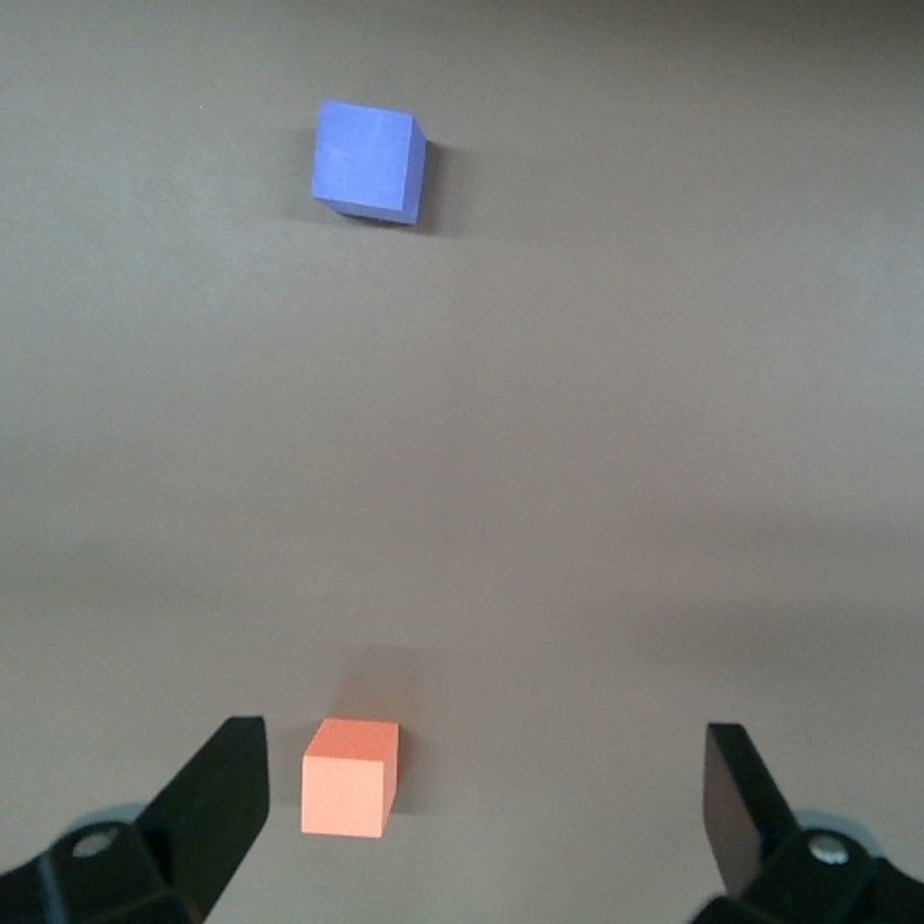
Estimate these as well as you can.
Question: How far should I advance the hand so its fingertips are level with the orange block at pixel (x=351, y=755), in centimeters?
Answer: 36.9 centimeters

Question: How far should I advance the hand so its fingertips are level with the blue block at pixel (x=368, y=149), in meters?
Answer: 0.337 meters

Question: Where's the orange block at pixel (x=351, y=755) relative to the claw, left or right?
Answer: Left

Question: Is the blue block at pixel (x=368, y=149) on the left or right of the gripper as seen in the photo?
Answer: Left

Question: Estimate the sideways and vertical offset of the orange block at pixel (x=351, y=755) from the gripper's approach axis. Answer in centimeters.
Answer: 12.8 centimeters to the left and 20.0 centimeters down

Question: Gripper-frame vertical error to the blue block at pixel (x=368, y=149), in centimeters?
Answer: 22.3 centimeters up

